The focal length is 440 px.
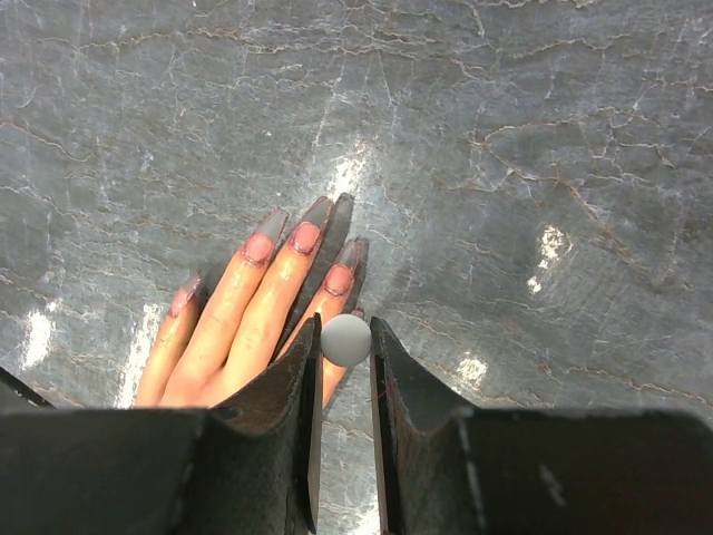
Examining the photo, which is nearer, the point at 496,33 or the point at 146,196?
the point at 496,33

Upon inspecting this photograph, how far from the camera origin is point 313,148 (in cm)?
18.1

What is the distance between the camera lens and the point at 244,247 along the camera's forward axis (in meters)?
0.170

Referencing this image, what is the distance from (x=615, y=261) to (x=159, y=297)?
0.208m

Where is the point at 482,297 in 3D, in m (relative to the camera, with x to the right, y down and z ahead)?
(0.051, 0.011, 0.173)

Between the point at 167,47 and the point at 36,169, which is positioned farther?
the point at 36,169

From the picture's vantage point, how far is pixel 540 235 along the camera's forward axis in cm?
16.1

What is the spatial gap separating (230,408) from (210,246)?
14.5 centimetres

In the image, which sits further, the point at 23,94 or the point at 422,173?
the point at 23,94

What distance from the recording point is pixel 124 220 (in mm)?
222

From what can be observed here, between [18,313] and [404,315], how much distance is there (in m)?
0.242

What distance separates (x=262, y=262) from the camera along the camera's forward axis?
170 mm

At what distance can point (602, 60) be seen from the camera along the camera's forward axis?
5.63 inches

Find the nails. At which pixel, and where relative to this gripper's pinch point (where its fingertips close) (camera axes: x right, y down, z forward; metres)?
[303,237], offset (-0.018, -0.033, 0.021)

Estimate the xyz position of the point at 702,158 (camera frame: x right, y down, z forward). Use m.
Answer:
(0.113, -0.036, 0.141)

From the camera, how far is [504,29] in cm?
15.0

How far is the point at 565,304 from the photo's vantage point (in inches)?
6.47

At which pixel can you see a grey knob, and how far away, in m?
(345, 341), 0.127 m

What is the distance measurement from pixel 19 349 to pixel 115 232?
0.122m
